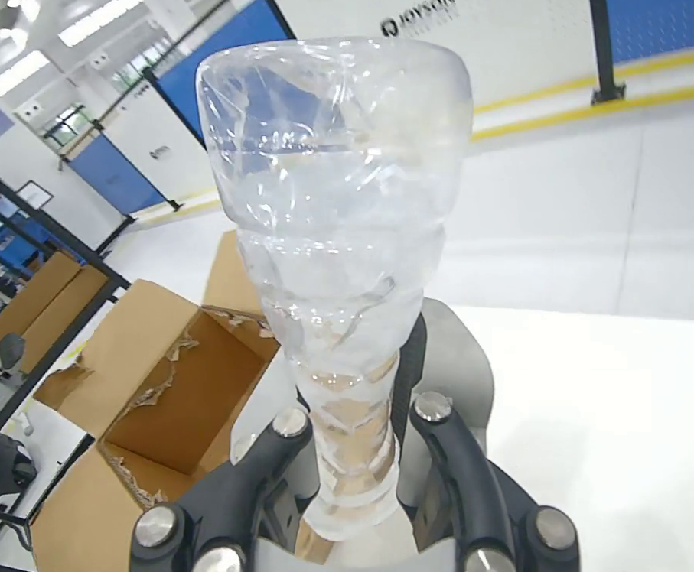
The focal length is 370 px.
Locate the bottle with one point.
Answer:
[339, 226]

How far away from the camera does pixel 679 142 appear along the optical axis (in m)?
1.245

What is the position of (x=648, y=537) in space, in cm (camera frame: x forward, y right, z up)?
(25.1, 23.4, -19.6)

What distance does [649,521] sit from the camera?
0.257 metres

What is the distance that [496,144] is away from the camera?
1.873m

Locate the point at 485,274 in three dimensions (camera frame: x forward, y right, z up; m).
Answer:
(1.338, 0.505, 0.027)

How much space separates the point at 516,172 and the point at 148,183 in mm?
3521

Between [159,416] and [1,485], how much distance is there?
6.655 feet

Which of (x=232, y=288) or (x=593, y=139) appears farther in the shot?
(x=593, y=139)

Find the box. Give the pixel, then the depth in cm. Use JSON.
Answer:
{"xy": [155, 393], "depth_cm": 54.0}

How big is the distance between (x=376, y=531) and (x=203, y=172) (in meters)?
3.575

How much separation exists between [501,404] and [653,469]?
0.469 ft

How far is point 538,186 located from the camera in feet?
4.937

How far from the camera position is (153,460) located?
1.746ft

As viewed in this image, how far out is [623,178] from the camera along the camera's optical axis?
128.3 cm

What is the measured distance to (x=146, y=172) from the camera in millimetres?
3798

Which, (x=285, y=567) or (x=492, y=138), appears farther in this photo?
(x=492, y=138)

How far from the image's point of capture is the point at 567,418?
1.113 ft

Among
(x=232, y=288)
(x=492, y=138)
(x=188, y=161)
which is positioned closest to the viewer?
(x=232, y=288)
